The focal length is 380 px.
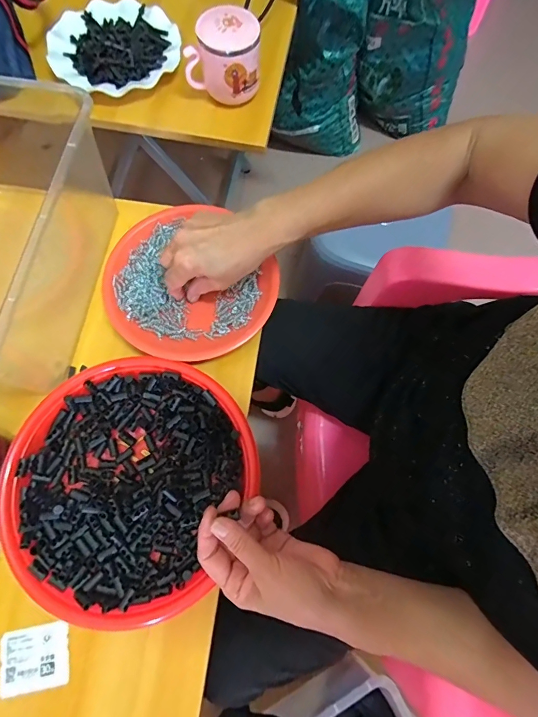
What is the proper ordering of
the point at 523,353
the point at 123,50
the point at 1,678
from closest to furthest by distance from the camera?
the point at 523,353 → the point at 1,678 → the point at 123,50

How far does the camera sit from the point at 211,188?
1.092 m

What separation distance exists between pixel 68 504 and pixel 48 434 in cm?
7.4

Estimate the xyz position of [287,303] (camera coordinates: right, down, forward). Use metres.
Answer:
(0.025, -0.075, 0.519)

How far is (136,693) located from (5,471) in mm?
238

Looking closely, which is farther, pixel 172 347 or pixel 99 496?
pixel 172 347

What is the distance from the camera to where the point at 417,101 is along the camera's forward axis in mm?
1063

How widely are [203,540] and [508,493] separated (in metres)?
0.241

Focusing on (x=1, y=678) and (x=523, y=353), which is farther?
(x=1, y=678)

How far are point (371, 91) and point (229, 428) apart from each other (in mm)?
1113

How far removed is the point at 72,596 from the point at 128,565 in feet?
0.171

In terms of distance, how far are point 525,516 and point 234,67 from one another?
0.578 metres

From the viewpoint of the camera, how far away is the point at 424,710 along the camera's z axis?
371 mm

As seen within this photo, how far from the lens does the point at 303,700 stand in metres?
0.556

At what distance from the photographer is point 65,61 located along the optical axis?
0.543 m

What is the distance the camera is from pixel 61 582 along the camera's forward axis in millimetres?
355

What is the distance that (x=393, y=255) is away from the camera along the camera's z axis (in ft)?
1.598

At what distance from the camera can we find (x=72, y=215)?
0.449m

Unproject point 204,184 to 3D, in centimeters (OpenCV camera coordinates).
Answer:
(-18.4, -49.3, 108.1)

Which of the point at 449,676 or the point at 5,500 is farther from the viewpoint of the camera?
the point at 5,500

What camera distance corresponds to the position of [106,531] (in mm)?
366

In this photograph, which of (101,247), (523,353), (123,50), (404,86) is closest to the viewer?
(523,353)

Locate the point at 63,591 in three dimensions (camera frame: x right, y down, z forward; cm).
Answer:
(-18.4, 20.8, 35.1)
